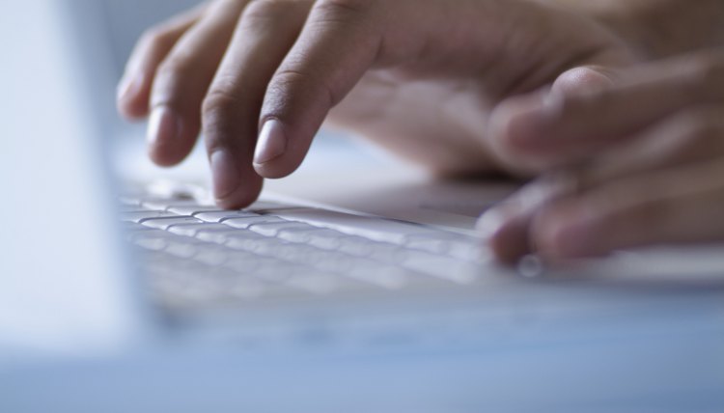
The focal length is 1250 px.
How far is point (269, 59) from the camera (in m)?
0.58
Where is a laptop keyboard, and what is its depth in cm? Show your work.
Pixel: (285, 252)
Endpoints: (128, 240), (482, 261)
Span in the image = √((482 - 128)² + (261 - 240)²) = 355 px
Actual span ≈ 11.0 cm
Distance = focal length × actual span / span in the image = 1250 × 11.0 / 355 = 38.7 cm
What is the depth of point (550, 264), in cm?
35.8
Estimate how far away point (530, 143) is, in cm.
35.9
